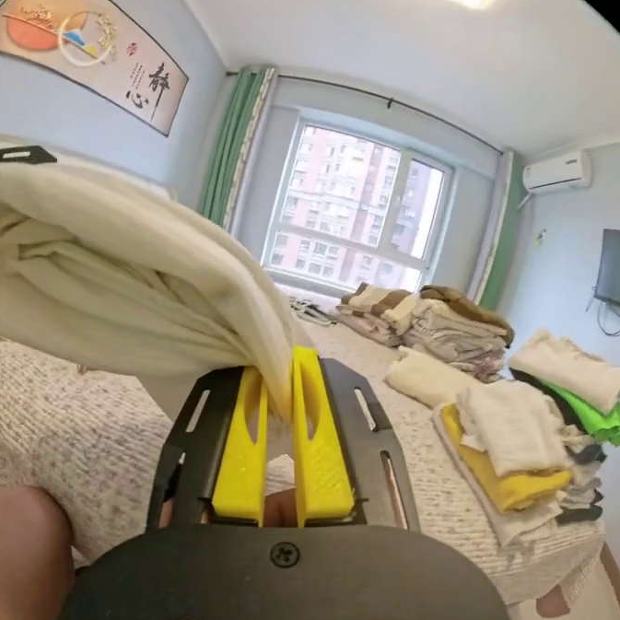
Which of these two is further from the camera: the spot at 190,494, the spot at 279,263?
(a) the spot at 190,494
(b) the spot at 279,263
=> b
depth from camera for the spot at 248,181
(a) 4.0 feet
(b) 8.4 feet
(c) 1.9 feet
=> b
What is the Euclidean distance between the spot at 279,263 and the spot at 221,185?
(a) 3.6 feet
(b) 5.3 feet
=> a
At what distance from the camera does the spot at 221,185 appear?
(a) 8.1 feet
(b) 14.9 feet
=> a
